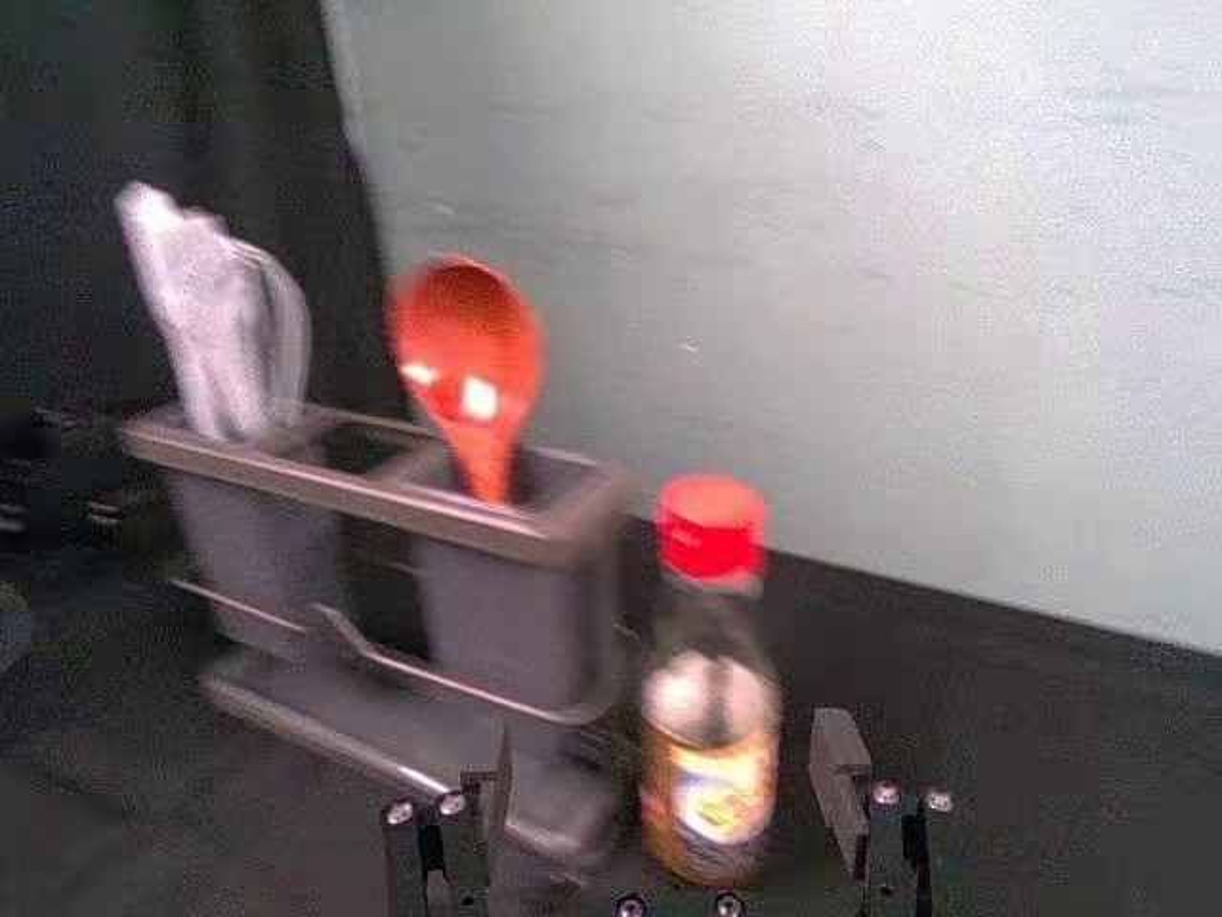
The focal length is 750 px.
Input: Set the gripper width for the red cap: how wide is it, in m?
Output: 0.033
